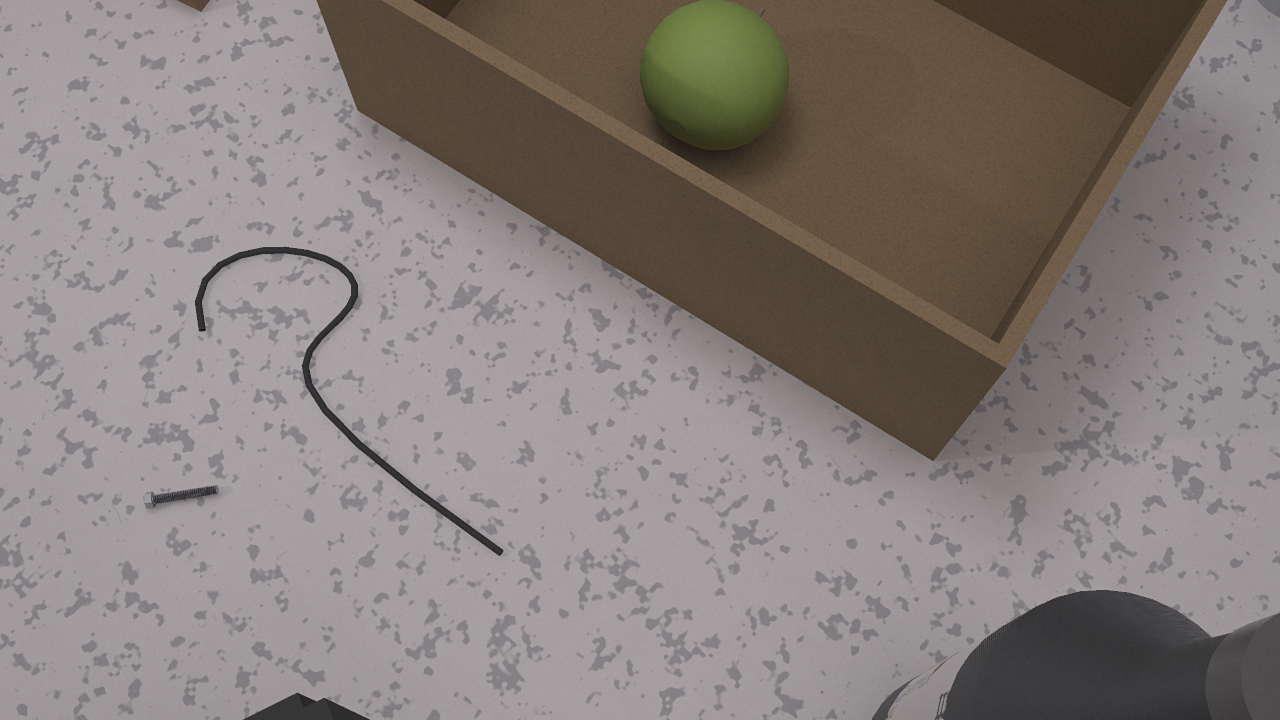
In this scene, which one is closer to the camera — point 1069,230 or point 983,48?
point 1069,230

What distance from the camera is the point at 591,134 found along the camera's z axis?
0.504 m

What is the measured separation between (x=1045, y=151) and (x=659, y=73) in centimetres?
18.2

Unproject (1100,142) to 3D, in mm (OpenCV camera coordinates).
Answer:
(207, -98, 627)

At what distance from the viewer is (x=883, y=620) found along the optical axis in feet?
1.832

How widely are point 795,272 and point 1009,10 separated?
0.681 feet

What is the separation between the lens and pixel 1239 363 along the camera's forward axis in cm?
59.5

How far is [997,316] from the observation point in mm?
599

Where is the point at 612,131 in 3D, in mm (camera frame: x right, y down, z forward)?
(-10, -81, 496)

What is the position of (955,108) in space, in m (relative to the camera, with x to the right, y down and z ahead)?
(0.143, -0.114, 0.632)

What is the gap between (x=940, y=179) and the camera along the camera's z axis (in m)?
0.620

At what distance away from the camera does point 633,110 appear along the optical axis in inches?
24.82

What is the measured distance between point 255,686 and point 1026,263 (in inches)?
14.48

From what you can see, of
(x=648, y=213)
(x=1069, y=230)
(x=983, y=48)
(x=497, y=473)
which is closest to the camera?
(x=1069, y=230)

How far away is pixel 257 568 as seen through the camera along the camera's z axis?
1.850ft

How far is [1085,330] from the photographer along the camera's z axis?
1.968 ft

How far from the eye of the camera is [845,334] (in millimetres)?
522

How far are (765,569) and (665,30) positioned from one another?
0.745 feet

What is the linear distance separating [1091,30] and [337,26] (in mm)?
321

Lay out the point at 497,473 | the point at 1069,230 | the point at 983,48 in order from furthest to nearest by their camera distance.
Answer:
1. the point at 983,48
2. the point at 497,473
3. the point at 1069,230

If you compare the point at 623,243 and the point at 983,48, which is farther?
the point at 983,48

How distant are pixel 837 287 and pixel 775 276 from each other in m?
0.031

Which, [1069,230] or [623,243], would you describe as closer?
[1069,230]
